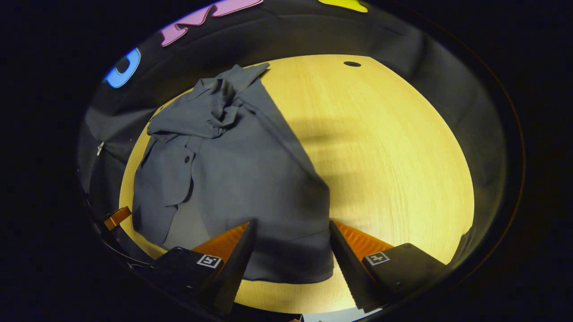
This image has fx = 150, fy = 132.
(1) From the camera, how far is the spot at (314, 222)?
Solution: 0.143 meters
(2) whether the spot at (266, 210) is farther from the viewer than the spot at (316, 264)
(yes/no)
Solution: yes
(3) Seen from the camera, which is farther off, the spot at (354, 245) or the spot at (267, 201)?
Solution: the spot at (267, 201)
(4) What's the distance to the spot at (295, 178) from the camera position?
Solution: 0.174 meters
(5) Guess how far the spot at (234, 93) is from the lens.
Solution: 0.264 meters
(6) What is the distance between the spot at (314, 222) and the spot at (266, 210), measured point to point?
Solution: 0.057 meters
